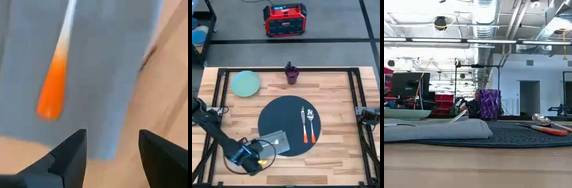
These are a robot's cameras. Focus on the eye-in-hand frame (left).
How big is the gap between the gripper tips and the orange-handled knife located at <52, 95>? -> Estimated at 78 millimetres.
